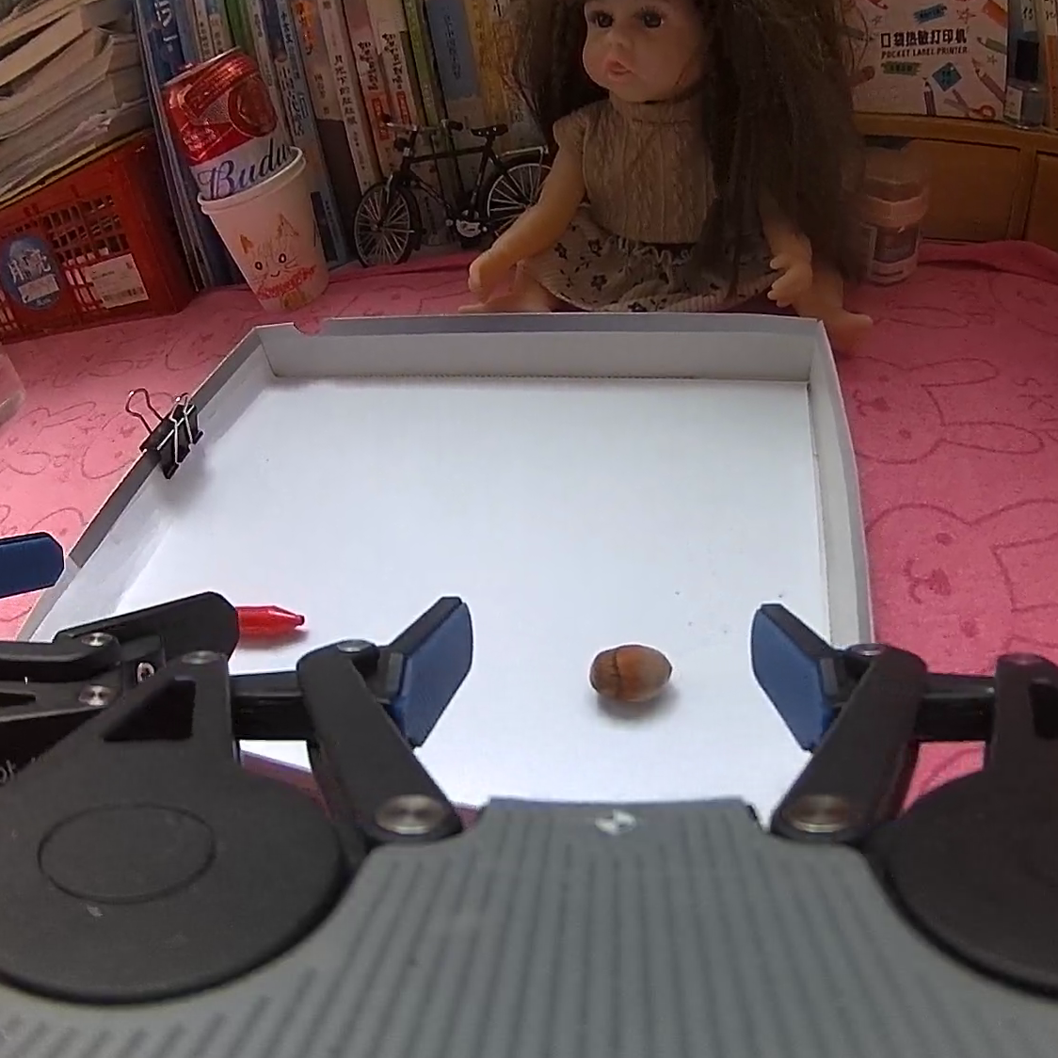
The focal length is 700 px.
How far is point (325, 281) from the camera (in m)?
0.464
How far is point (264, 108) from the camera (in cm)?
36.6
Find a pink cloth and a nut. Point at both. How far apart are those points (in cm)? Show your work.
Pink cloth: at (1005, 535), depth ≈ 24.7 cm
Nut: at (634, 670), depth ≈ 20.3 cm
Gap across the image ≈ 15.2 cm
Depth gap = 24.7 − 20.3 = 4.4 cm
Straight-line distance = √(gap across the image² + depth gap²) = √(15.2² + 4.4²) = 15.8 cm
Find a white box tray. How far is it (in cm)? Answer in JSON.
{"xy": [598, 479], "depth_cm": 28.7}
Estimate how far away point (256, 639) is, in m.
0.233
